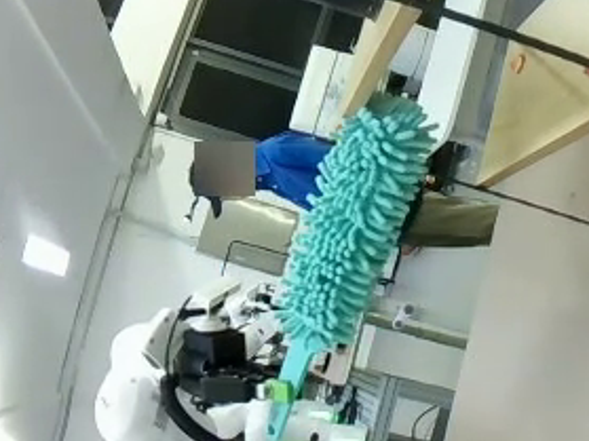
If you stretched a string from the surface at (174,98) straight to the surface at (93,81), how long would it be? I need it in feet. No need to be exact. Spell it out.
Four feet

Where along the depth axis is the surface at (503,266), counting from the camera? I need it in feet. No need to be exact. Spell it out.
Four feet

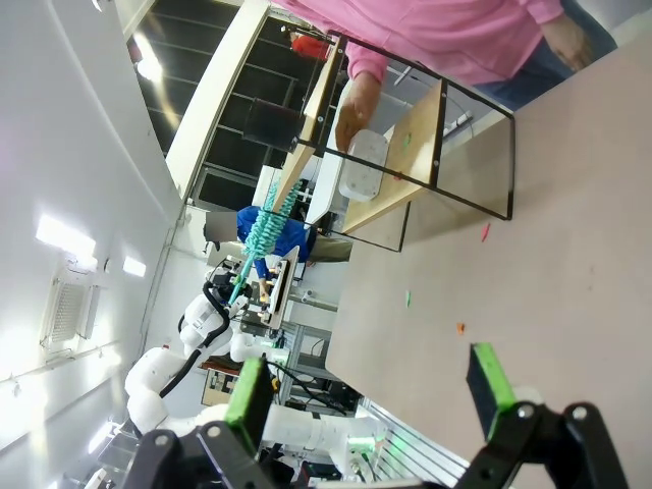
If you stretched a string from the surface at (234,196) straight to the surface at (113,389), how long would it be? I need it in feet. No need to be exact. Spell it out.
Eleven feet

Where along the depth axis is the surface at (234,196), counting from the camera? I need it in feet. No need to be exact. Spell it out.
Eighteen feet

